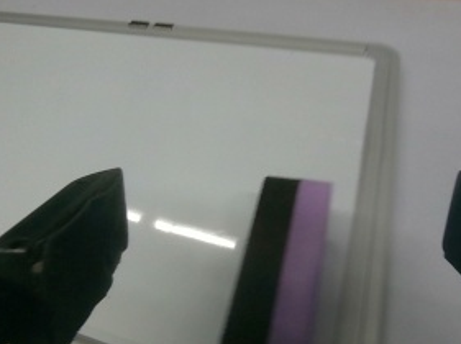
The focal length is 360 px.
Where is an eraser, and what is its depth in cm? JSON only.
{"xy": [287, 272], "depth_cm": 12.6}
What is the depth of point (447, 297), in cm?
16.6
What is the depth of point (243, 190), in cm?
20.7
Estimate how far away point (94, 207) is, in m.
0.07
